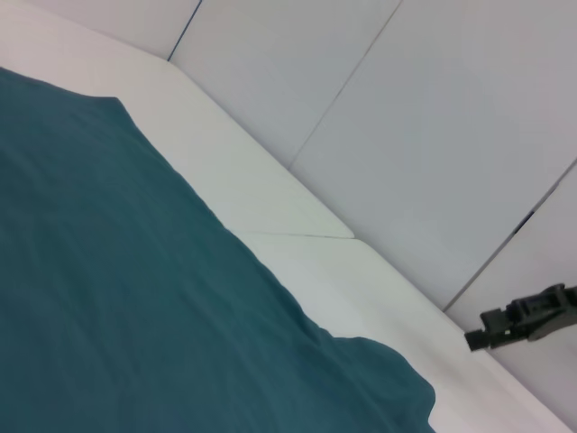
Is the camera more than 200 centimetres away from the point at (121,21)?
no
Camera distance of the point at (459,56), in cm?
86.1 centimetres
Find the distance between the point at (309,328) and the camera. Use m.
0.511 metres
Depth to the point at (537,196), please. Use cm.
79.8 centimetres
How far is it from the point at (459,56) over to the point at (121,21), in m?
0.602 metres
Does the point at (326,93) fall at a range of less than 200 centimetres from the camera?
yes
